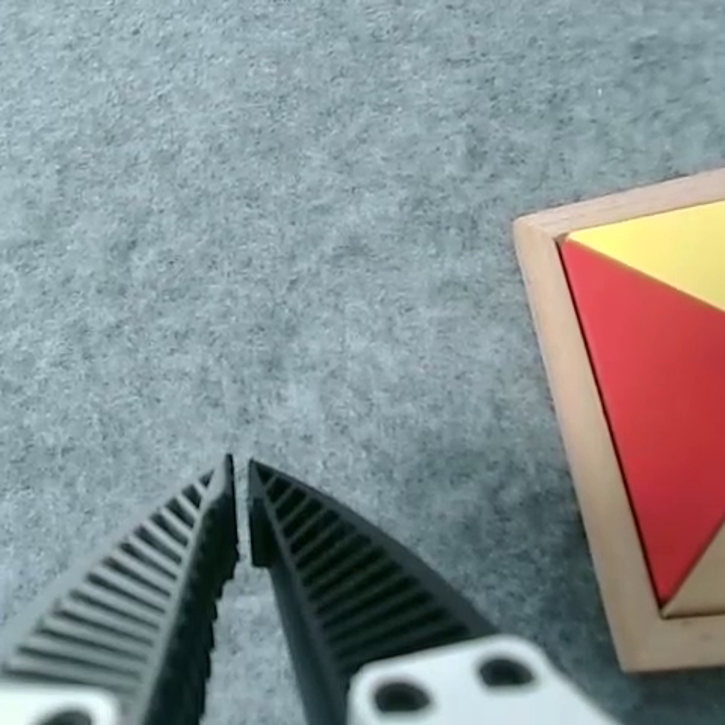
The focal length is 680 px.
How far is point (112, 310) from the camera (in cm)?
23.4
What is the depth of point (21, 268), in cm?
25.7
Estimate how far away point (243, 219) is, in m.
0.230
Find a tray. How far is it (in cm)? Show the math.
Position in the image: (586, 455)
Edges: (654, 185), (696, 666)
Span in the image = √((696 − 654)² + (666 − 185)²) = 483 px
True span ≈ 12.0 cm
Depth = focal length × true span / span in the image = 680 × 12.0 / 483 = 16.9 cm
